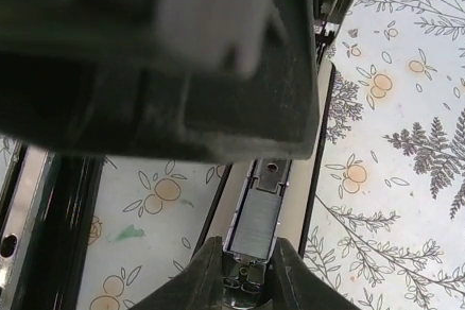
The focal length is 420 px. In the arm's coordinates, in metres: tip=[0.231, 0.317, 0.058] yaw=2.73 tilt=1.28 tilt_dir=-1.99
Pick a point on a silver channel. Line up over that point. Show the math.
Silver channel: pixel (4, 275)
Where the gripper would land: (248, 248)
Gap right in the image ~ -0.091 m
Gap up in the image ~ -0.008 m
Image right, in the arm's axes = (cos(yaw), sin(yaw)) = (cos(2.73), sin(2.73)) = (-0.916, 0.400)
Image up, in the arm's axes = (-sin(yaw), cos(yaw)) = (-0.400, -0.916)
Move = gap right * image right + gap up * image up = -0.091 * (-0.916, 0.400) + (-0.008) * (-0.400, -0.916) = (0.087, -0.029) m
New position = tip + move = (0.231, 0.317) + (0.087, -0.029) = (0.318, 0.288) m
Length of the move = sqrt(0.087**2 + (-0.029)**2) = 0.092 m
Already lined up (within 0.02 m)? 0.092 >= 0.02, so no
